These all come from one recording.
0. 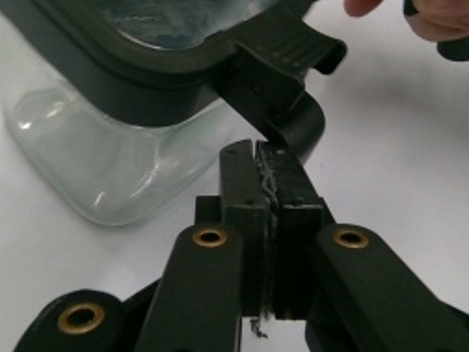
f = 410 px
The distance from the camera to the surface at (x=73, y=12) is 8.9 centimeters.
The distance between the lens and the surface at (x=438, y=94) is 27.0 centimeters.
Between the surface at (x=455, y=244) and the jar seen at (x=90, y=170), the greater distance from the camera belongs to the surface at (x=455, y=244).
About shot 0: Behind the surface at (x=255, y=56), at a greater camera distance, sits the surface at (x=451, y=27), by 7.6 centimeters.
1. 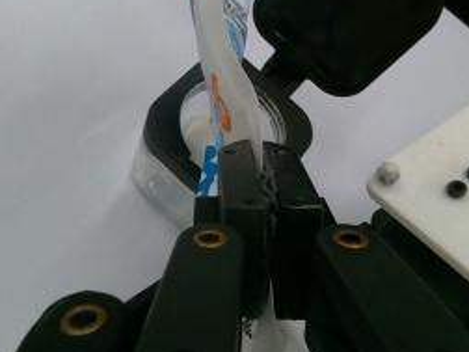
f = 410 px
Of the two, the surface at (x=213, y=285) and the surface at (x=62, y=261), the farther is the surface at (x=62, y=261).
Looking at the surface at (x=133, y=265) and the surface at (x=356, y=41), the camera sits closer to the surface at (x=356, y=41).
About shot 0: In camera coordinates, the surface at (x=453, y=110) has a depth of 26.6 centimeters.
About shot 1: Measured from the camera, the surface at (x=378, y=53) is 19.5 centimeters away.
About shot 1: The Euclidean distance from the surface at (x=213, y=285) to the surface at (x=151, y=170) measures 16.2 centimeters.
